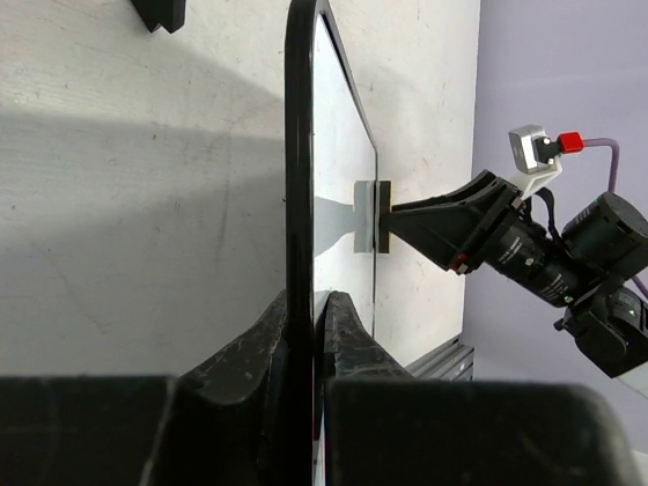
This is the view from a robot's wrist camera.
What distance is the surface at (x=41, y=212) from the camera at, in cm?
about 22.5 centimeters
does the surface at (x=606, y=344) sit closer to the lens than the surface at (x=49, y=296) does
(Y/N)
N
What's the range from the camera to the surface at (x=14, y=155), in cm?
about 21.4 centimeters
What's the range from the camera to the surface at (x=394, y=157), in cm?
about 54.5 centimeters
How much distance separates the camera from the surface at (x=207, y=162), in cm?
about 31.1 centimeters
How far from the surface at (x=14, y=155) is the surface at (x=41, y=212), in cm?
about 2.9 centimeters
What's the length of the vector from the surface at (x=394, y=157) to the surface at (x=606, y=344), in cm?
about 29.7 centimeters
